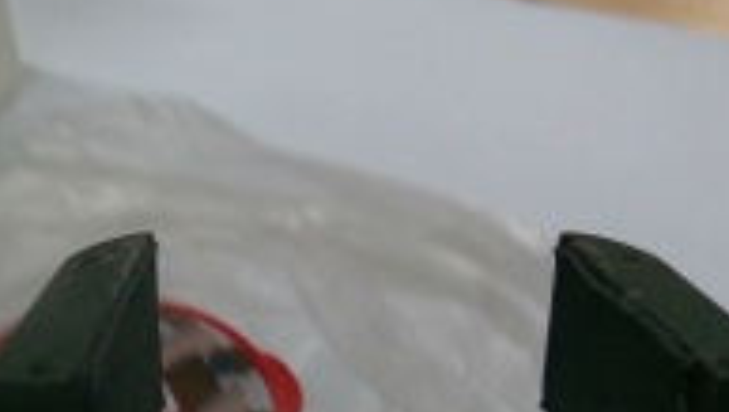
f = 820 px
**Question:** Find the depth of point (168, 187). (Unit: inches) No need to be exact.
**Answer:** Relative to the camera, point (168, 187) sits at a depth of 11 inches.

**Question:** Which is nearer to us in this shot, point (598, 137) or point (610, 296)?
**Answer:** In the comparison between point (598, 137) and point (610, 296), the closer to the camera is point (610, 296).

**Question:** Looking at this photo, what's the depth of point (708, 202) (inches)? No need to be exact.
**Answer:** From the lens, point (708, 202) is about 10 inches away.

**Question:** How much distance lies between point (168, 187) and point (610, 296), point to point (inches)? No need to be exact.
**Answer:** The direct distance between point (168, 187) and point (610, 296) works out to 8 inches.

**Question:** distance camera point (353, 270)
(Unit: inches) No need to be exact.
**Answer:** As far as I can tell, point (353, 270) is 10 inches from the camera.

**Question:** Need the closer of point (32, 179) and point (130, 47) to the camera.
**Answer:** Between point (130, 47) and point (32, 179), the nearer to the camera turns out to be point (32, 179).

